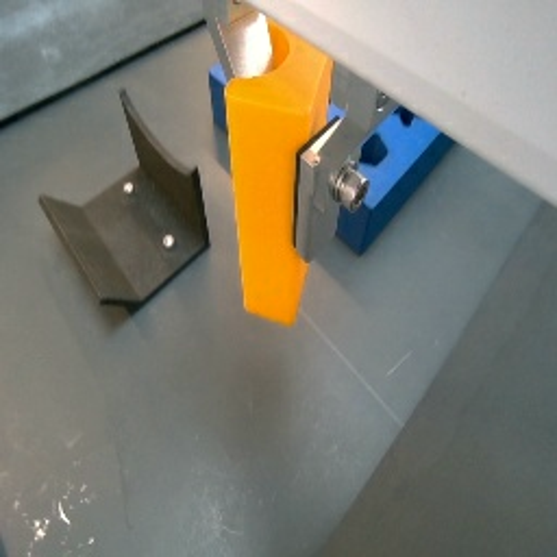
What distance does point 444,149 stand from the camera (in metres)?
0.384

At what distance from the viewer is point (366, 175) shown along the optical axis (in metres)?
0.308

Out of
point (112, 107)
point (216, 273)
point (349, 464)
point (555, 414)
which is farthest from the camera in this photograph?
point (112, 107)

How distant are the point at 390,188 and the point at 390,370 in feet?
0.394

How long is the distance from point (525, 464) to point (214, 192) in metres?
0.309

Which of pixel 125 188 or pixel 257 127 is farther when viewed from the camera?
pixel 125 188

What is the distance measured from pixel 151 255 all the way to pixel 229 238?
0.076 meters

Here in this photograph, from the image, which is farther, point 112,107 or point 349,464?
point 112,107

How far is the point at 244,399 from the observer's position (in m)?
0.267

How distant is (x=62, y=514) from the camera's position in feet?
0.755

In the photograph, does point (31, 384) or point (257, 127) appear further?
point (31, 384)

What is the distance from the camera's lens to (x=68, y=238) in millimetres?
290

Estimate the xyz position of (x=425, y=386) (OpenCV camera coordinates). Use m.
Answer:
(0.124, 0.065, 0.273)

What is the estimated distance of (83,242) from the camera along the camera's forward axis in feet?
0.992

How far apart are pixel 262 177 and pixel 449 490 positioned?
17.3 centimetres

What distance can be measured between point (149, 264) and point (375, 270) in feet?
0.700

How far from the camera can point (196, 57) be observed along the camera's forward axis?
48.8 cm

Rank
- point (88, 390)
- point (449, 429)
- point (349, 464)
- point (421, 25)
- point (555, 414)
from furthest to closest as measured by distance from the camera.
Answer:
point (88, 390) > point (349, 464) > point (449, 429) > point (555, 414) > point (421, 25)

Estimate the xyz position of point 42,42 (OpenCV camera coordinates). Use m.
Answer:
(-0.291, -0.225, 0.427)

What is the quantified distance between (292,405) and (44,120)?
1.333 ft

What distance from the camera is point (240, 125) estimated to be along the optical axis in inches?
4.90

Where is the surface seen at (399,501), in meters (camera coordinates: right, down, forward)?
(0.079, 0.103, 0.208)

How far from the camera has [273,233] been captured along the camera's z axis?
15.3 cm
